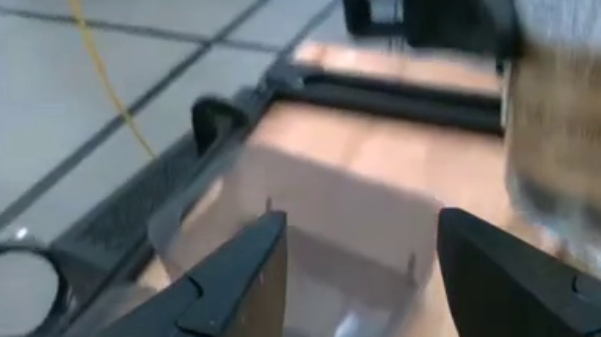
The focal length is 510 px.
How far is pixel <149, 170> from me, looking through this camera? (Unit: inches)
Answer: ~38.7 inches
How far is pixel <546, 220> from me, looking through this camera? (Unit: inches)
Answer: ~5.2 inches
How far is pixel <429, 174> from me, looking through this camera? (Unit: inches)
Answer: ~21.2 inches
How far is pixel <251, 201> from me, looking through this camera? (Unit: inches)
Answer: ~19.0 inches
